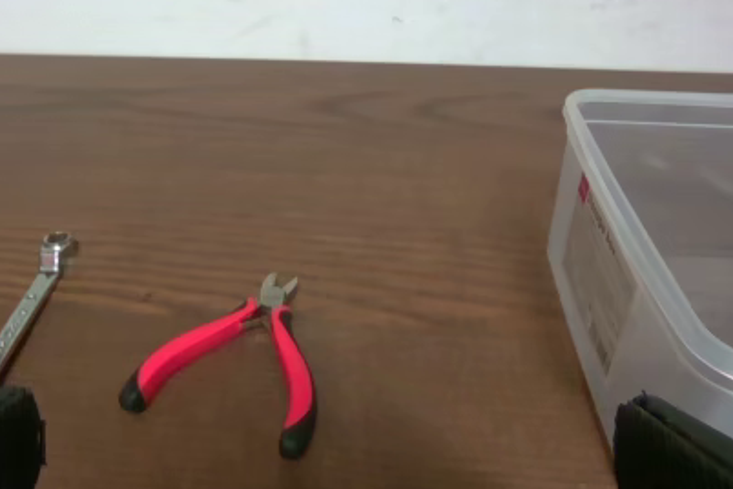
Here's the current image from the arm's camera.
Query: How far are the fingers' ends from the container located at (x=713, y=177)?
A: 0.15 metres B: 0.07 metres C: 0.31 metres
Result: C: 0.31 metres
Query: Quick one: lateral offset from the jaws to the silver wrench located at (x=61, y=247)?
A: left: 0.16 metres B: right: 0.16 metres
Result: A: left: 0.16 metres
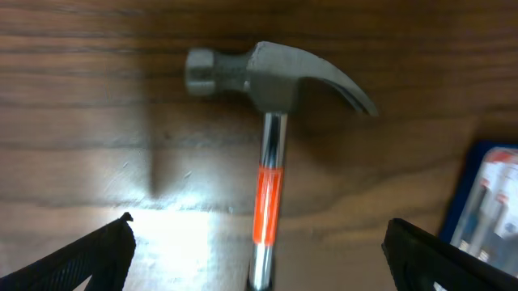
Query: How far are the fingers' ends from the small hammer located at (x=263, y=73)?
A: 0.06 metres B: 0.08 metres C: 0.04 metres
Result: A: 0.06 metres
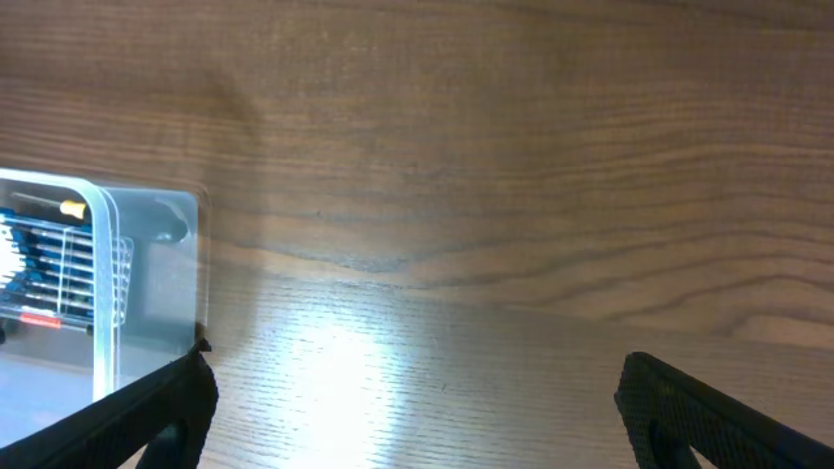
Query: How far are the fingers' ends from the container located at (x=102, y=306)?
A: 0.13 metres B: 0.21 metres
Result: B: 0.21 metres
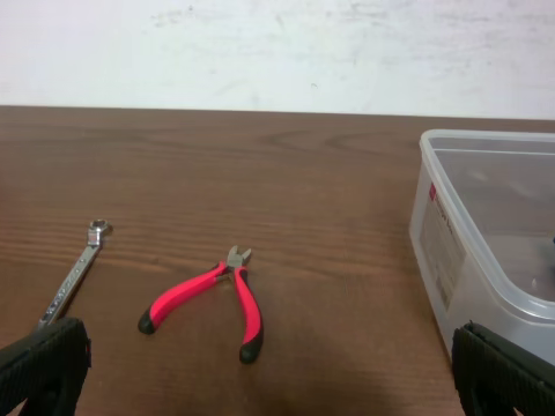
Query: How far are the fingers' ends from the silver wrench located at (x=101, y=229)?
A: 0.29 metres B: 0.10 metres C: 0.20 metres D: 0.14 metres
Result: A: 0.29 metres
